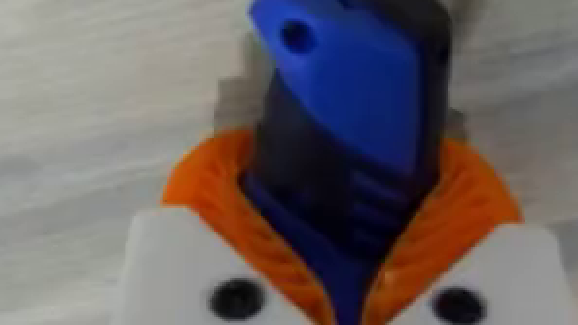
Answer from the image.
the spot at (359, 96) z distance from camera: 6.3 inches
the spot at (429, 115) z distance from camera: 6.4 inches
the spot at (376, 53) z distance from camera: 6.1 inches
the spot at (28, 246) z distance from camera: 9.0 inches
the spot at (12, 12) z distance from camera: 7.2 inches
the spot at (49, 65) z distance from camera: 7.5 inches
